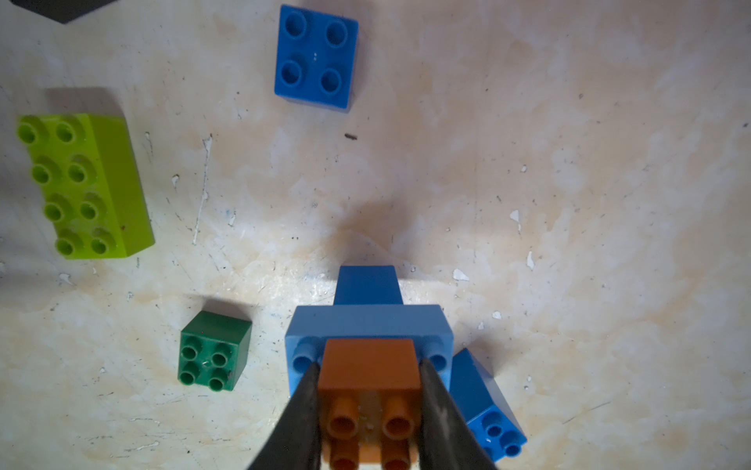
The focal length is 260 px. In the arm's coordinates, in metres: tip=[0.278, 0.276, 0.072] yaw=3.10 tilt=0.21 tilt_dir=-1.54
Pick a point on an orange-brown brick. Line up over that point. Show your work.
Orange-brown brick: pixel (368, 378)
Spot straight below the gripper: (368, 376)
Error right in the image ≈ 0.000 m
Error up in the image ≈ 0.011 m
Image right, in the arm's axes = (cos(yaw), sin(yaw)) = (cos(3.10), sin(3.10)) = (-0.999, 0.042)
Image up, in the arm's axes = (-sin(yaw), cos(yaw)) = (-0.042, -0.999)
Move = error right × image right + error up × image up = 0.000 × (-0.999, 0.042) + 0.011 × (-0.042, -0.999) = (0.000, -0.011) m
New position = tip + move = (0.278, 0.276) + (0.000, -0.011) = (0.278, 0.265) m
Distance to move = √(0.000² + (-0.011)²) = 0.011 m
Lined up before moving (within 0.02 m)? 0.011 < 0.02, so yes
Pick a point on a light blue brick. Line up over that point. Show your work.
Light blue brick: pixel (366, 326)
Spot straight below the gripper: (368, 376)
Error right in the image ≈ -0.002 m
Error up in the image ≈ 0.013 m
Image right, in the arm's axes = (cos(yaw), sin(yaw)) = (cos(3.10), sin(3.10)) = (-0.999, 0.042)
Image up, in the arm's axes = (-sin(yaw), cos(yaw)) = (-0.042, -0.999)
Move = error right × image right + error up × image up = -0.002 × (-0.999, 0.042) + 0.013 × (-0.042, -0.999) = (0.001, -0.013) m
New position = tip + move = (0.278, 0.276) + (0.001, -0.013) = (0.279, 0.263) m
Distance to move = √(0.001² + (-0.013)²) = 0.013 m
Lined up before moving (within 0.02 m)? 0.013 < 0.02, so yes
